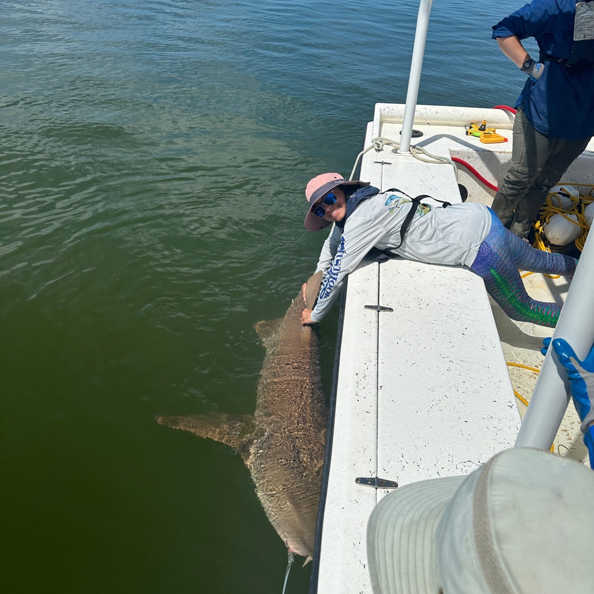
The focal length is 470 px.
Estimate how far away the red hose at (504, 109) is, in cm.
569.9
